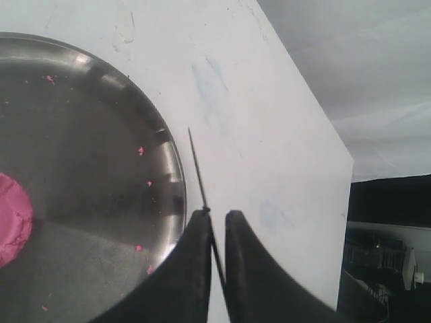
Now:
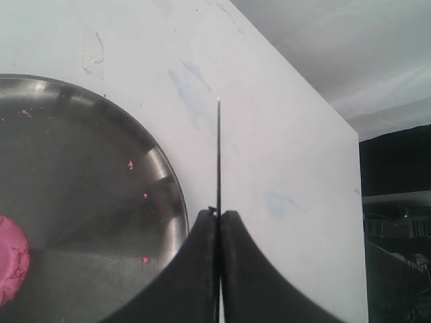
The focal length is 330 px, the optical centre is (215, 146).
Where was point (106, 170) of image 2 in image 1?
[116, 151]
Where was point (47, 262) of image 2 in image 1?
[45, 233]
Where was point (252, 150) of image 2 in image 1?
[256, 157]
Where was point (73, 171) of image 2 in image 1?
[85, 147]
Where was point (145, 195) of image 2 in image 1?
[149, 183]
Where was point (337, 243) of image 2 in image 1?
[317, 263]
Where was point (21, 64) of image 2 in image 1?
[53, 28]
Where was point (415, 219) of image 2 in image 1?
[386, 250]
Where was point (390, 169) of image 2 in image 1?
[372, 198]
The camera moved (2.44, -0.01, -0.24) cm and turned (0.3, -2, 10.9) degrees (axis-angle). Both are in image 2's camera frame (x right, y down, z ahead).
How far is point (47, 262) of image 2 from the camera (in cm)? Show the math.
In image 1: (45, 233)
Lens distortion: small
With the camera's turn undone = (45, 233) rotated by (-0.3, 2, -10.9) degrees = (78, 262)
Shift in x = 78 − 47 = 31 px
Pixels from centre = 78 − 215 = -137 px
Depth = (focal length × move right − pixels from centre × move ahead) / shift = (330 × 2.44 − (-137) × (-0.24)) / 31 = (805.2 − 32.88) / 31 = 772.32 / 31 = 24.9 cm
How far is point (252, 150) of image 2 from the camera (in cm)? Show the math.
In image 1: (256, 157)
Lens distortion: small
With the camera's turn undone = (256, 157) rotated by (-0.3, 2, -10.9) degrees = (269, 150)
Shift in x = 269 − 252 = 17 px
Pixels from centre = 269 − 215 = 54 px
Depth = (focal length × move right − pixels from centre × move ahead) / shift = (330 × 2.44 − 54 × (-0.24)) / 17 = (805.2 − (-12.96)) / 17 = 818.16 / 17 = 48.1 cm
